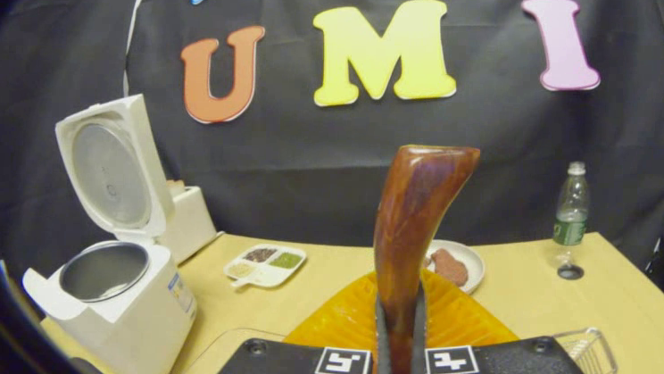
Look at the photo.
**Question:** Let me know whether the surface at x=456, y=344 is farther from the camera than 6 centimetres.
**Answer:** Yes

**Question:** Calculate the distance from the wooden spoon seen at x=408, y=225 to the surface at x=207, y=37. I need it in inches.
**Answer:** 34.2

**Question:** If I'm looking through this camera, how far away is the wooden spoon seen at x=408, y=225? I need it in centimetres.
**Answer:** 9.6

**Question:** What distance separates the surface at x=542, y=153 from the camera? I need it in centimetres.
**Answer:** 56.0

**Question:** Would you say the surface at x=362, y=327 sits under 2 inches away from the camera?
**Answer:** No

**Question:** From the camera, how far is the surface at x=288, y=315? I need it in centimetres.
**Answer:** 43.9

